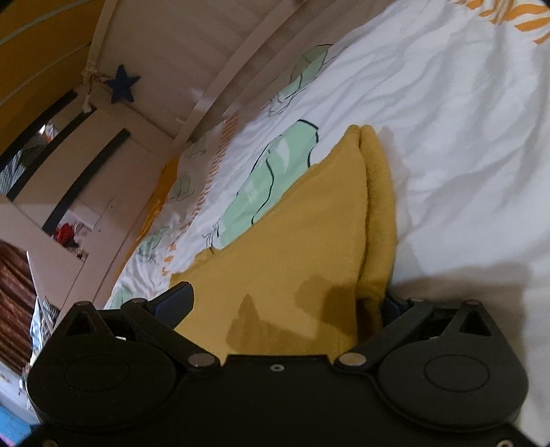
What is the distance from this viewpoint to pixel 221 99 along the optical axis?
1061mm

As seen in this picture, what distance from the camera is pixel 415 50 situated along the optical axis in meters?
0.20

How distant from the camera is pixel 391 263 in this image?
106mm

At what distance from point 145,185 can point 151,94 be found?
48.8 centimetres

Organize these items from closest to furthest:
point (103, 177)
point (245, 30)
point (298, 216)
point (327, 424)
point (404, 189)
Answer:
point (327, 424)
point (404, 189)
point (298, 216)
point (245, 30)
point (103, 177)

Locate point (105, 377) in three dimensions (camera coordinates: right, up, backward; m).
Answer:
(-0.041, -0.036, -0.042)

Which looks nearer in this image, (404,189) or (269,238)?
(404,189)

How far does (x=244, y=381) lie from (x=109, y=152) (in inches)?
53.91

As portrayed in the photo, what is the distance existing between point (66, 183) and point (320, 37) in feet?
3.89

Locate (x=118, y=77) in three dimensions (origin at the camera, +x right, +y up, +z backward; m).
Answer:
(-0.849, 0.780, -0.988)

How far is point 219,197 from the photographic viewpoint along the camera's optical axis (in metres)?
0.50

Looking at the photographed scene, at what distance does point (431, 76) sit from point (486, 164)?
11.9 centimetres

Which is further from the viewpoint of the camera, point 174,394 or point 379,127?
point 379,127

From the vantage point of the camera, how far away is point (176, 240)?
669mm

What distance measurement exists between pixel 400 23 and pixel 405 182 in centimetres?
33.8

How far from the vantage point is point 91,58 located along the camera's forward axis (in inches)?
32.78

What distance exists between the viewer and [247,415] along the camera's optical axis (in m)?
0.04

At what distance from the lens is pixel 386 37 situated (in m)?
0.28

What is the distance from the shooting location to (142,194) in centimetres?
111.2

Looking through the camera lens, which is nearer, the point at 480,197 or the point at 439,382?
the point at 439,382

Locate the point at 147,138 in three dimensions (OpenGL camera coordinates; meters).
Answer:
(-0.716, 0.472, -1.213)

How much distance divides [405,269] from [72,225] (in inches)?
50.99

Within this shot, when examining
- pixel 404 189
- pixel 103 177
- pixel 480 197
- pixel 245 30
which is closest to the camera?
pixel 480 197
